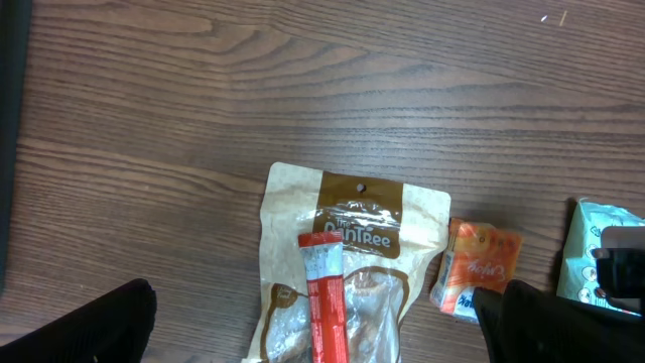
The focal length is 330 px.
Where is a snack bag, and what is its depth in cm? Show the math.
Location: (482, 251)
Opposite edges: (462, 318), (488, 224)
Span in pixels = sqrt((488 - 462)^2 + (318 - 224)^2) = 98 px
Real span: about 7.8 cm
Depth = focal length * real span / span in pixels = 330 * 7.8 / 98 = 26.3 cm
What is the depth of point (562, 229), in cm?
28.4
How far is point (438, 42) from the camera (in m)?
0.270
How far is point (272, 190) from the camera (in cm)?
26.9
